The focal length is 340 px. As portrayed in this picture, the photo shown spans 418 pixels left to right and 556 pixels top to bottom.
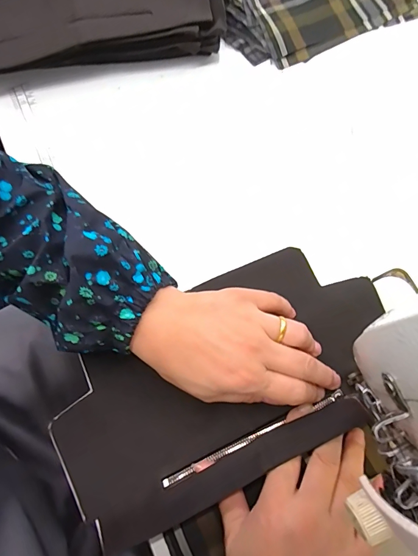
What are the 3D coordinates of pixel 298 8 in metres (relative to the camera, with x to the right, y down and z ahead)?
(0.101, -0.301, 0.387)

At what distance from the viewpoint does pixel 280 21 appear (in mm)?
379

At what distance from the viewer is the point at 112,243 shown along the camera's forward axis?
25.5cm

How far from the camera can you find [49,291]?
0.255m

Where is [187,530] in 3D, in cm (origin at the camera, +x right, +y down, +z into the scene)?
(-1.6, 19.1, 25.5)

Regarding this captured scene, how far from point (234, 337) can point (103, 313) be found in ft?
0.307

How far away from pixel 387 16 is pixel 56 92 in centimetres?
38.5

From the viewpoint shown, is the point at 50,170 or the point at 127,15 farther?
the point at 127,15

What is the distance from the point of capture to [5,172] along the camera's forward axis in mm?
269

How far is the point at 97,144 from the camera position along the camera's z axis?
17.10 inches

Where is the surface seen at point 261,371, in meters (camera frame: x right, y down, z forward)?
(0.037, 0.067, 0.241)

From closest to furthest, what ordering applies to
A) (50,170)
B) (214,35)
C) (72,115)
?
1. (50,170)
2. (214,35)
3. (72,115)

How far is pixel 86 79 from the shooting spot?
380 millimetres

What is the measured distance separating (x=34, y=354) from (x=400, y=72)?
1.852 ft

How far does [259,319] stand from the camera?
254mm

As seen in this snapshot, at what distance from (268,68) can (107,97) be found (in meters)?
0.183

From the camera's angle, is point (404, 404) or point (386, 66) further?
point (386, 66)

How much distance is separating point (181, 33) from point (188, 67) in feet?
0.111

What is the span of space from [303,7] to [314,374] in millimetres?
400

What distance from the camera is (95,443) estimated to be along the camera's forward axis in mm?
277

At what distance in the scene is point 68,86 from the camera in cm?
37.8

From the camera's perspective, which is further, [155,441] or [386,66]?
[386,66]

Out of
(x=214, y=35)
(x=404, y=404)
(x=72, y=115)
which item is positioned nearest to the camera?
(x=404, y=404)
